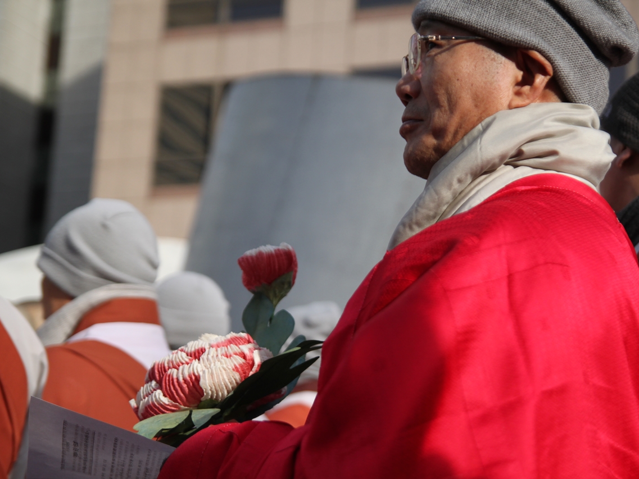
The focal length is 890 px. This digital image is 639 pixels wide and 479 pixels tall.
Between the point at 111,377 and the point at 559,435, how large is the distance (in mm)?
1691

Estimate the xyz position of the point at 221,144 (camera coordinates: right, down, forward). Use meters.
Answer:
(-0.79, -0.77, 7.15)

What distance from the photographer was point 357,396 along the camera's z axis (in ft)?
4.25

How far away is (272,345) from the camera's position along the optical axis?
183cm

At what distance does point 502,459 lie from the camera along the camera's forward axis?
124 centimetres

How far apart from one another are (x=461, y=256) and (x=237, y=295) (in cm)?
476

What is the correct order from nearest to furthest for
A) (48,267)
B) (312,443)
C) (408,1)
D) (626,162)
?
(312,443)
(626,162)
(48,267)
(408,1)

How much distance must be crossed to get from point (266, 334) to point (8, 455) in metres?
0.82

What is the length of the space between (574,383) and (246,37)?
55.1 ft

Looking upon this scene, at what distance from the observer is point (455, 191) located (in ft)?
5.27

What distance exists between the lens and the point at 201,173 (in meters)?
16.8

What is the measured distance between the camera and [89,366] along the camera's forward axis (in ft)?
8.70

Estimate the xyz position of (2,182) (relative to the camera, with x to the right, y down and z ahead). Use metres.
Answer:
(-8.32, -1.50, 23.27)

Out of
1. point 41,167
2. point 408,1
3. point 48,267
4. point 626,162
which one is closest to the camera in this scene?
point 626,162

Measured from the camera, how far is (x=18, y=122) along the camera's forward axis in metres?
23.5

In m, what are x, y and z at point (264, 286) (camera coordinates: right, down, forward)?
(-0.12, 0.10, 1.89)

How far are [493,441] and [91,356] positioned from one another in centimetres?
173

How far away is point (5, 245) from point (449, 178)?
2321 cm

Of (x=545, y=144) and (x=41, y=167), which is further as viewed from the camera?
(x=41, y=167)

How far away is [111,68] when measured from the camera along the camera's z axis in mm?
18142

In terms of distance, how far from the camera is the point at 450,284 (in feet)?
4.33

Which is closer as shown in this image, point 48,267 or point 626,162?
point 626,162

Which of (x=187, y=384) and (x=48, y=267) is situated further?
(x=48, y=267)
